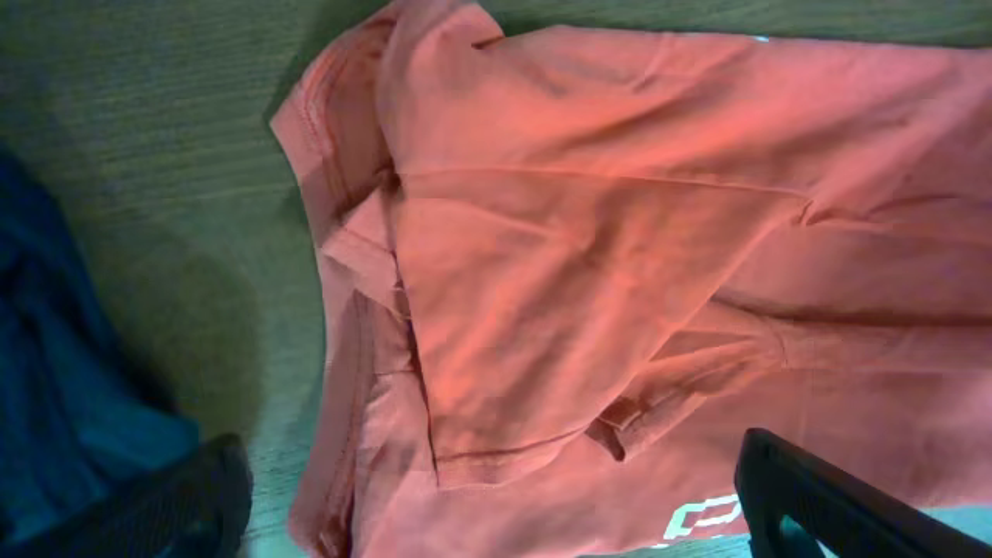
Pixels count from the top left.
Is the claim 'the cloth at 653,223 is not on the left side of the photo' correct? yes
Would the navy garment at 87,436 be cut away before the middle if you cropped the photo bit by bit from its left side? yes
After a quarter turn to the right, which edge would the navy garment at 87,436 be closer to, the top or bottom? top
